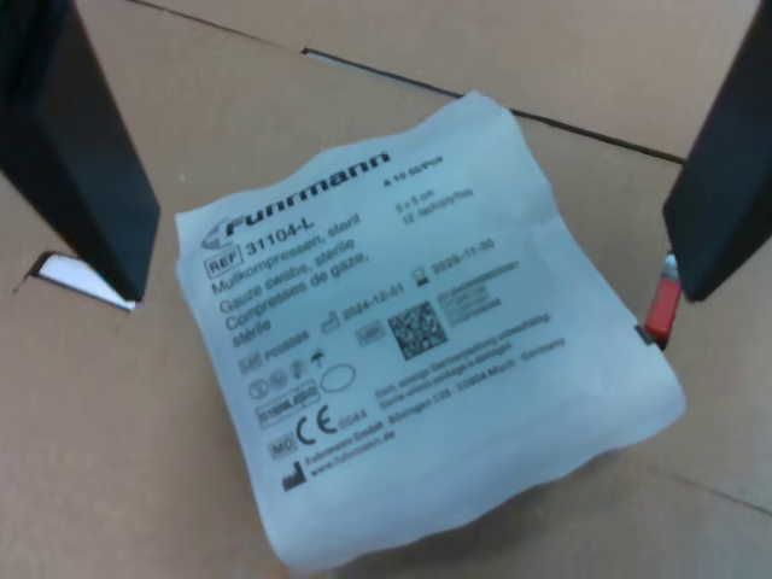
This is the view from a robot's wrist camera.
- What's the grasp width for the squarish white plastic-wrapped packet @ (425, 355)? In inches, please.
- 2.6 in
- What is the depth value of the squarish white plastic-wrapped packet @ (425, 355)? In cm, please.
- 12.4 cm
